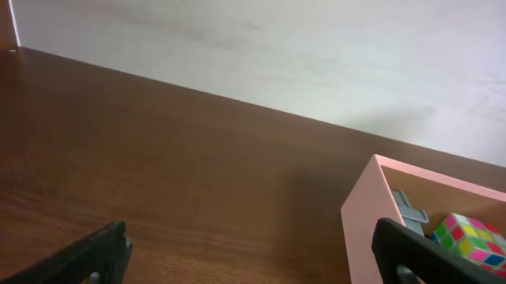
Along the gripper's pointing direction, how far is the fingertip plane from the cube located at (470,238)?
0.137 meters.
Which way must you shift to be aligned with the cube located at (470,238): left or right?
Right.
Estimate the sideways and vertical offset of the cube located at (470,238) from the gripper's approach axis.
Right: 0.242 meters, down: 0.149 meters.
